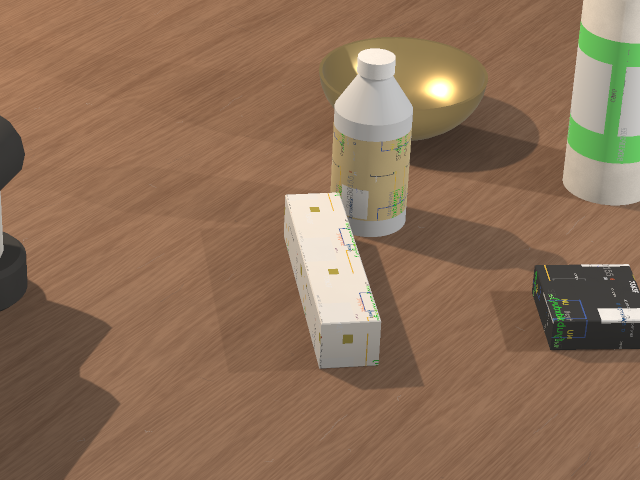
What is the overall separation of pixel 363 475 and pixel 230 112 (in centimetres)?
54.1

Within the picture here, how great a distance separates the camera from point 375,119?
1553 millimetres

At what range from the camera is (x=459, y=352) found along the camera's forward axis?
4.806 feet

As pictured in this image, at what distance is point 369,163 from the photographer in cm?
157.0

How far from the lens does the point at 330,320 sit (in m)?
1.423

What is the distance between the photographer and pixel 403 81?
1819 millimetres

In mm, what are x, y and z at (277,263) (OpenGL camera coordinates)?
(-34, -19, -1564)

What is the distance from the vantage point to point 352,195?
158.9 cm

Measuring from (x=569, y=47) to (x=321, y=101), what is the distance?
27.8 centimetres

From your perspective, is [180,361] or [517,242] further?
[517,242]

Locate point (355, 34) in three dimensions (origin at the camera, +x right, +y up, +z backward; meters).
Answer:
(0.035, 0.202, -1.940)

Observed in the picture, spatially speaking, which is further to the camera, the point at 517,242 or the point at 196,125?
the point at 196,125

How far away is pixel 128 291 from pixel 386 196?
0.225m

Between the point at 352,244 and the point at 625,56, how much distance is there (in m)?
0.280

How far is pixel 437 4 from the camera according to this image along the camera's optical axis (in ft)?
6.595

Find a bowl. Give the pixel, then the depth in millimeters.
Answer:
(418, 77), 1818 millimeters

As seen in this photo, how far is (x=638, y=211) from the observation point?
5.440 ft

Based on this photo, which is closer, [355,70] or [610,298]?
[610,298]
